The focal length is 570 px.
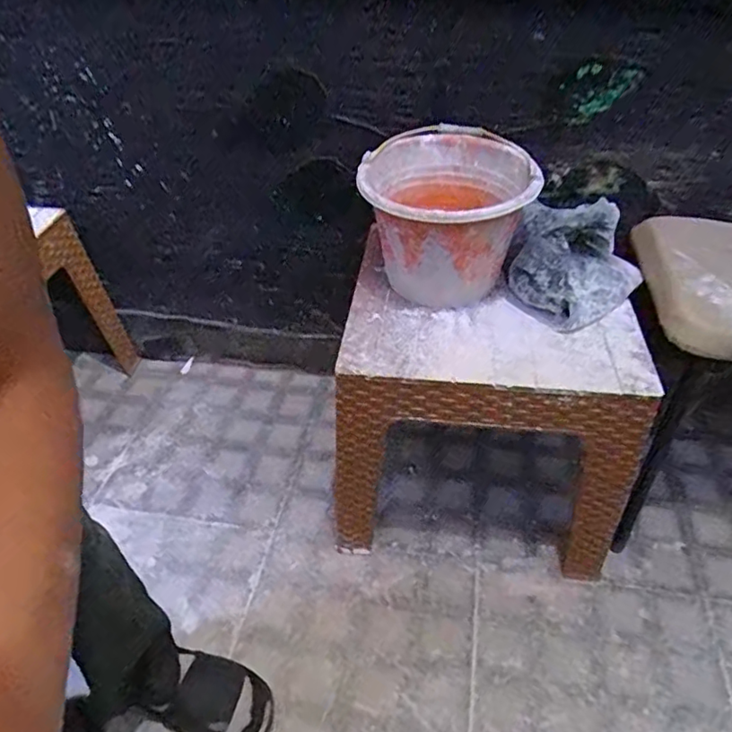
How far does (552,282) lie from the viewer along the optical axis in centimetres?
84.0

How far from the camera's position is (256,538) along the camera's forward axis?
113.3 centimetres

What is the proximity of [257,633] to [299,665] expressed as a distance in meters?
0.09

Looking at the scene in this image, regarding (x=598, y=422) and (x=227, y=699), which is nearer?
(x=598, y=422)

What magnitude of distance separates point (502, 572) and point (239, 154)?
958mm

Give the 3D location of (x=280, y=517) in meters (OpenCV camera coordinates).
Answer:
(-0.176, 0.310, 1.163)

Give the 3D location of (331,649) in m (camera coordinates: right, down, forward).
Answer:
(-0.059, 0.480, 0.962)

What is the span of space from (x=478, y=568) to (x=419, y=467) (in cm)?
25.3

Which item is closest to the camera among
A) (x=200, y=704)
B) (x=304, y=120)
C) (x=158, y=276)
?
(x=200, y=704)

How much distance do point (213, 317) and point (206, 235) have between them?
212 mm

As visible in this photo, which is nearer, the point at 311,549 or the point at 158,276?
the point at 311,549

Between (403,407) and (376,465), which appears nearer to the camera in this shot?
(403,407)

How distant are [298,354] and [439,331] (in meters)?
0.62

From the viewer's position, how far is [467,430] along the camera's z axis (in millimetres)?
1258

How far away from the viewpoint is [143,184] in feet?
3.97

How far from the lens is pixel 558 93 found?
0.99 m

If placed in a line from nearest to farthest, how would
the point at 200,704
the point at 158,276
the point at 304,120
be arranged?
1. the point at 200,704
2. the point at 304,120
3. the point at 158,276

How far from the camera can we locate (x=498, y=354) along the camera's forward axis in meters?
0.82

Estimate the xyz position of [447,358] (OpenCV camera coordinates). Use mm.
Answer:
(118, -11, 826)

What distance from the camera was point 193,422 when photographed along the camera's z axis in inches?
53.57

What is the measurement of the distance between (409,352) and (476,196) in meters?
0.31

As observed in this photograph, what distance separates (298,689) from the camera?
3.016 ft

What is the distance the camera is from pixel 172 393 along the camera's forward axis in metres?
1.42
